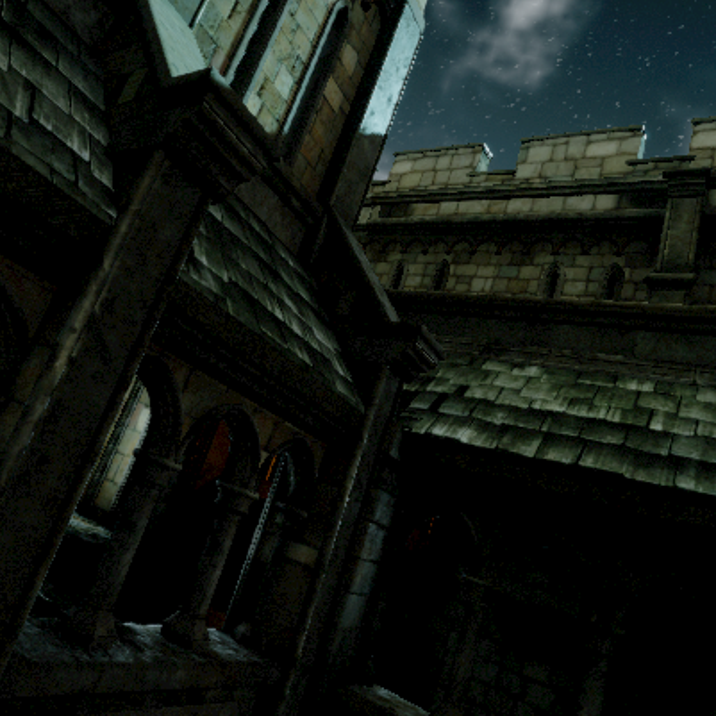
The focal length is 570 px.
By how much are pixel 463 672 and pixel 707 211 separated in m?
8.60

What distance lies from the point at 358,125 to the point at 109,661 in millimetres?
6290

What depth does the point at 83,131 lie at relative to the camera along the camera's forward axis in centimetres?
325

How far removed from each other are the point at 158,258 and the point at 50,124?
0.92 m

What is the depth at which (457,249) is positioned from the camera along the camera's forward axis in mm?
12290

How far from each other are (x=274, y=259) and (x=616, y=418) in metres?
3.58

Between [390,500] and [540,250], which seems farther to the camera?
[540,250]

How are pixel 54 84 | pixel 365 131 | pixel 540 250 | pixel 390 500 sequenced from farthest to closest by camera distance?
pixel 540 250
pixel 365 131
pixel 390 500
pixel 54 84

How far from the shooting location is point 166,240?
3272 mm

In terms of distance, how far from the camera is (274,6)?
6079 mm

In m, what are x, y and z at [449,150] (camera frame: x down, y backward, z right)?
(-4.76, -13.19, 2.01)

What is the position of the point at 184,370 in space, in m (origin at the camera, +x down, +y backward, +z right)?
(0.08, -3.98, -1.26)

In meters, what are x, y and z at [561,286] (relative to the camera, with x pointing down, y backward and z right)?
(-1.34, -10.94, 3.66)

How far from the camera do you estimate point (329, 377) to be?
5.16 meters

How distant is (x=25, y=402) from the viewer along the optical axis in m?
2.69

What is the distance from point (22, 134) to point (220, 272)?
66.0 inches

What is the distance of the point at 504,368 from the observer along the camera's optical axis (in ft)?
22.3

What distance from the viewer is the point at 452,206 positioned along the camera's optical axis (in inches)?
493

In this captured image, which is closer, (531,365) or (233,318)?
(233,318)

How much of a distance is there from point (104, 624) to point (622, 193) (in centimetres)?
1078

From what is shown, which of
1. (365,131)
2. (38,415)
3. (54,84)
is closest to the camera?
(38,415)

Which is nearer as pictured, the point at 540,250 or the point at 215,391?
the point at 215,391

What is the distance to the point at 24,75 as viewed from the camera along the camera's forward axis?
9.63ft
